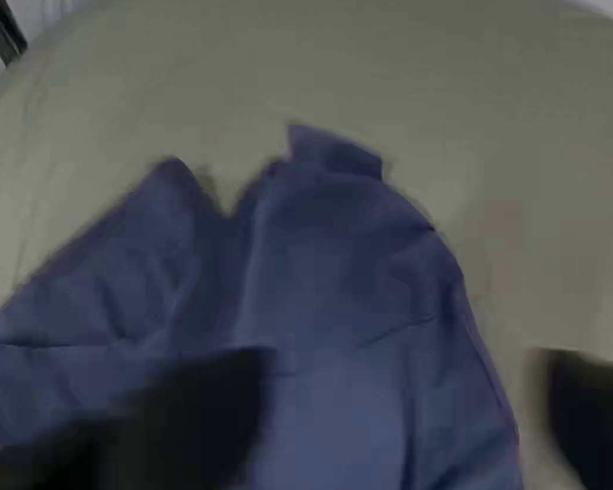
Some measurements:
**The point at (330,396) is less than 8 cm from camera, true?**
No.

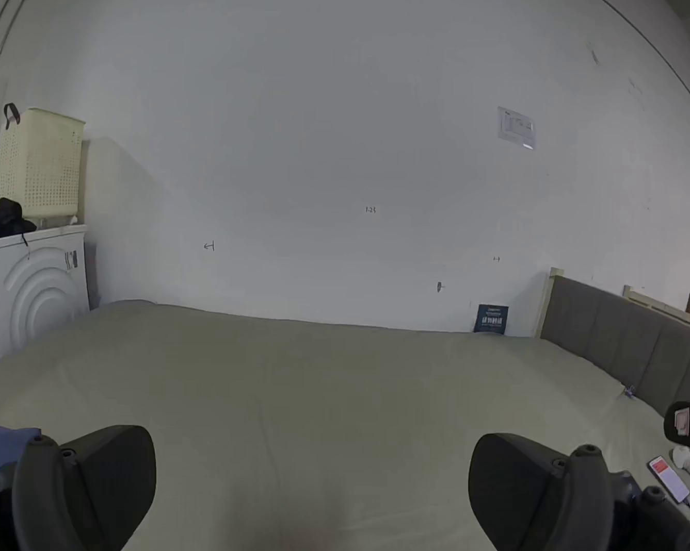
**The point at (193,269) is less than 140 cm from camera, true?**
Yes.

